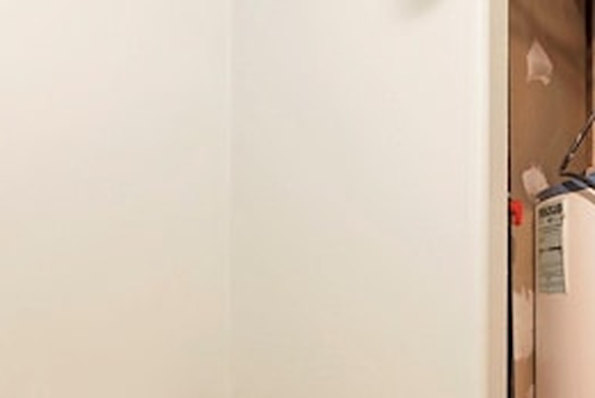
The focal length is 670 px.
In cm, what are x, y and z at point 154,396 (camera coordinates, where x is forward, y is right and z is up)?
(136, -30, -42)

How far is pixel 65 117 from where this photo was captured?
4.20 ft

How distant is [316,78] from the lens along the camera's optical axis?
57.8 inches

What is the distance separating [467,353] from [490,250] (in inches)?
7.2

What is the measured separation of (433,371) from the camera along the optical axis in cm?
120

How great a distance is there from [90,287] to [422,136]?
0.69 metres

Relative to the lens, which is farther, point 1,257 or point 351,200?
point 351,200

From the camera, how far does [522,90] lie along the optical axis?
1.53 metres

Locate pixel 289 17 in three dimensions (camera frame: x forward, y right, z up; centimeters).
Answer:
(154, -2, 38)

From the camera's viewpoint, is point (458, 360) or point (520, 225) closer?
point (458, 360)

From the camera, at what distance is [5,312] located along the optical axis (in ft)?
3.70

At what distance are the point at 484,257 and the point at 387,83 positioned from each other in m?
0.39

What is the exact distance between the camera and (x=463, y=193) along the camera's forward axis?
1.21 m

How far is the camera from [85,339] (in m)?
1.25

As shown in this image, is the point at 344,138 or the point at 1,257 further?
the point at 344,138

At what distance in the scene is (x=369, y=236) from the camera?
1329 mm

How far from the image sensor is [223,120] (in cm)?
162

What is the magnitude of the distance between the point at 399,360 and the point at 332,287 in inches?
8.2

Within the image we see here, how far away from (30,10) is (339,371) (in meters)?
0.90

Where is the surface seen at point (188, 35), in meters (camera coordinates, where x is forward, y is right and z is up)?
(1.57, -0.25, 0.36)

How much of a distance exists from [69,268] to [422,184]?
68 centimetres
